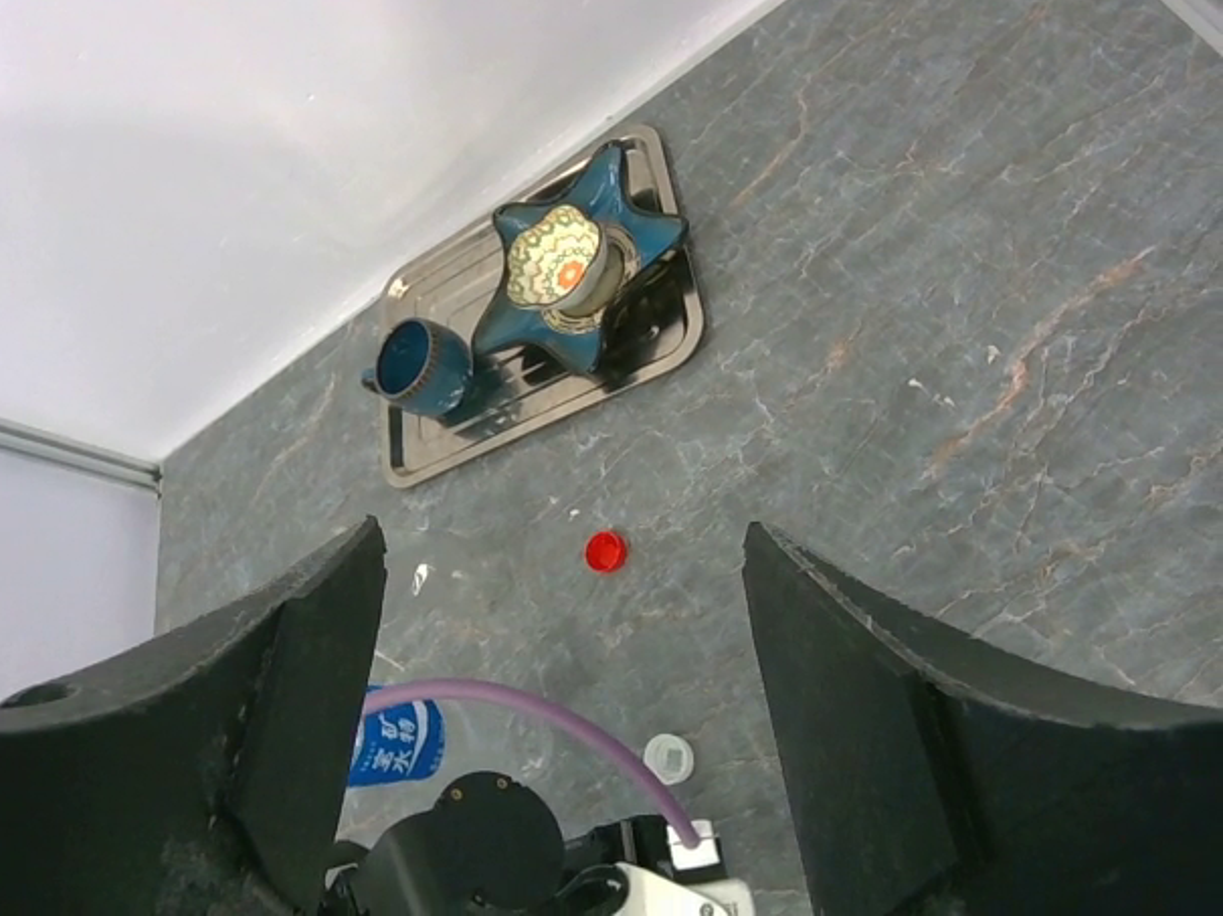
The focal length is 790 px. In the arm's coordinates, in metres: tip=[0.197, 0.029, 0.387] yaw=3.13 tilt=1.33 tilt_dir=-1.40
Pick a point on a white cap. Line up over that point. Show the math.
White cap: pixel (668, 753)
Spot straight below the gripper: (969, 689)
Offset right in the image ≈ -0.188 m
Offset up in the image ≈ -0.029 m
Image right, in the arm's axes = (cos(yaw), sin(yaw)) = (cos(3.13), sin(3.13)) = (-1.000, 0.012)
Image up, in the arm's axes = (-sin(yaw), cos(yaw)) = (-0.012, -1.000)
Move = offset right × image right + offset up × image up = -0.188 × (-1.000, 0.012) + (-0.029) × (-0.012, -1.000) = (0.188, 0.027) m
Goal = tip + move = (0.197, 0.029) + (0.188, 0.027) = (0.385, 0.056) m
Length of the move = √(0.188² + 0.027²) = 0.190 m
Already lined up (within 0.02 m)? 0.190 ≥ 0.02, so no
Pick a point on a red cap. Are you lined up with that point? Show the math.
Red cap: pixel (605, 551)
Spot straight below the gripper: (969, 689)
Offset right in the image ≈ -0.230 m
Offset up in the image ≈ 0.113 m
Image right, in the arm's axes = (cos(yaw), sin(yaw)) = (cos(3.13), sin(3.13)) = (-1.000, 0.012)
Image up, in the arm's axes = (-sin(yaw), cos(yaw)) = (-0.012, -1.000)
Move = offset right × image right + offset up × image up = -0.230 × (-1.000, 0.012) + 0.113 × (-0.012, -1.000) = (0.229, -0.116) m
Goal = tip + move = (0.197, 0.029) + (0.229, -0.116) = (0.426, -0.087) m
Length of the move = √(0.229² + (-0.116)²) = 0.257 m
Lined up (within 0.02 m)? 0.257 ≥ 0.02, so no
